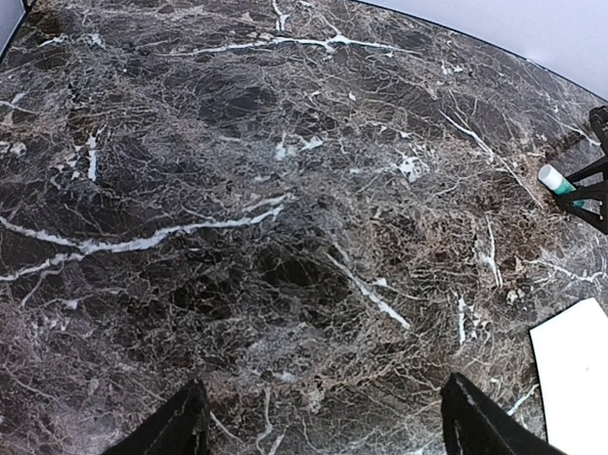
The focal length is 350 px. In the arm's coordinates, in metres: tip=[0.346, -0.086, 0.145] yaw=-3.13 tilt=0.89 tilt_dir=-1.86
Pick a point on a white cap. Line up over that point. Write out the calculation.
White cap: pixel (549, 176)
Spot straight below the gripper: (257, 375)
Error right in the image: about 0.331 m
Error up in the image: about 0.193 m
Image right, in the arm's axes = (cos(yaw), sin(yaw)) = (cos(-3.13), sin(-3.13)) = (-1.000, -0.012)
Image up, in the arm's axes = (-sin(yaw), cos(yaw)) = (0.012, -1.000)
Move = error right * image right + error up * image up = 0.331 * (-1.000, -0.012) + 0.193 * (0.012, -1.000) = (-0.329, -0.197) m
Target = tip + move = (0.346, -0.086) + (-0.329, -0.197) = (0.017, -0.283) m
Length of the move = sqrt((-0.329)^2 + (-0.197)^2) = 0.383 m
Lined up already (within 0.02 m)? 0.383 >= 0.02, so no
